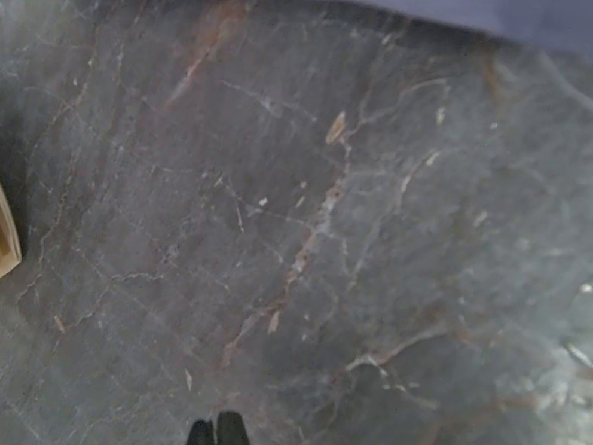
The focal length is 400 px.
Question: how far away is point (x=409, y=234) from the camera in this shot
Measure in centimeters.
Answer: 9.4 centimeters

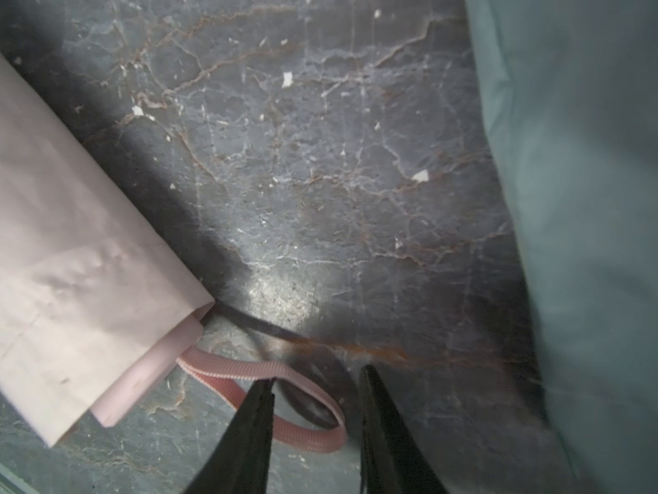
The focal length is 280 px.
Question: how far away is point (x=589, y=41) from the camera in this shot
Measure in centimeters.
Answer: 4.7 centimeters

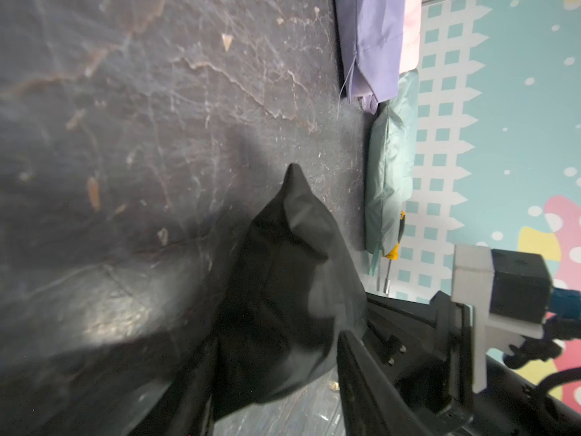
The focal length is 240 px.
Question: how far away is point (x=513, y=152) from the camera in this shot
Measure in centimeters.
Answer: 59.0 centimeters

